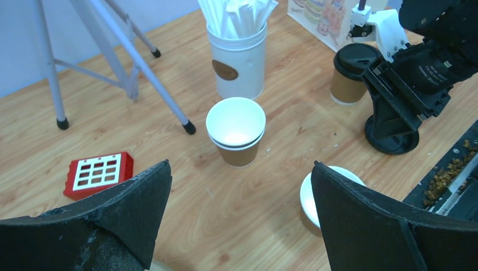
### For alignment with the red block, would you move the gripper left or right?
left

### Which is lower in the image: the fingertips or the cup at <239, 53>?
the fingertips

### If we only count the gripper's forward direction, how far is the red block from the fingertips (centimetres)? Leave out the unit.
12.9

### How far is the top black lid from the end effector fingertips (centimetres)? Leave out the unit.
39.6

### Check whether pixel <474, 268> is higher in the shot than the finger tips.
no

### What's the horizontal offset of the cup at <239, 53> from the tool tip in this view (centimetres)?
0.6 left

